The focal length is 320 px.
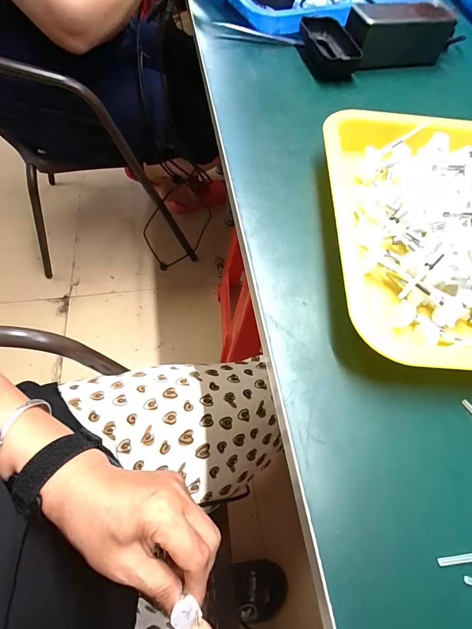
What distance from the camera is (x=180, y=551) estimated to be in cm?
21.7

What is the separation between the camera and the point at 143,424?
1.285ft

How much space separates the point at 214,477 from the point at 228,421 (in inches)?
2.67

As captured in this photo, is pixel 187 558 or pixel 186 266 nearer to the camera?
pixel 187 558

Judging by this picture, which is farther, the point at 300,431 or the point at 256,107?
the point at 256,107

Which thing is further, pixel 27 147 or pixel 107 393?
pixel 27 147

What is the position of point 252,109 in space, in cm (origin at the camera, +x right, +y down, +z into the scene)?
(1.9, -23.4, 37.0)

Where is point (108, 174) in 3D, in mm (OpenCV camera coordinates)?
(-518, -569, 1319)

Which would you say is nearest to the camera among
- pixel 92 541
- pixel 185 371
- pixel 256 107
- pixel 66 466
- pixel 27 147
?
pixel 92 541

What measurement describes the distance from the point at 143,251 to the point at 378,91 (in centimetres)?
92.7

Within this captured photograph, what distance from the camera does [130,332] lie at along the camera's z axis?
102.7 centimetres

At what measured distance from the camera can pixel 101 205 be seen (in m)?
1.331

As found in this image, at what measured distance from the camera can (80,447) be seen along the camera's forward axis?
26.6cm

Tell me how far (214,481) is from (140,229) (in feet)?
3.338

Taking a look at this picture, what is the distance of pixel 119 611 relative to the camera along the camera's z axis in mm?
254

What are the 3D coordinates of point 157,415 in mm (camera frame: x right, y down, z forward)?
(-97, 125, 400)

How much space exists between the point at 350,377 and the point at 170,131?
0.856m

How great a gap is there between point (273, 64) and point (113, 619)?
61.4 centimetres

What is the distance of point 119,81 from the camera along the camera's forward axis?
29.90 inches

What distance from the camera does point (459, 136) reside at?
31.4 centimetres

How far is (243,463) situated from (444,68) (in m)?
0.611

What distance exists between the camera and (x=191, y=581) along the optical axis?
217 millimetres

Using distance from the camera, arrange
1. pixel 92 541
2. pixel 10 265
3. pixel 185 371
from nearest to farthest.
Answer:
pixel 92 541, pixel 185 371, pixel 10 265
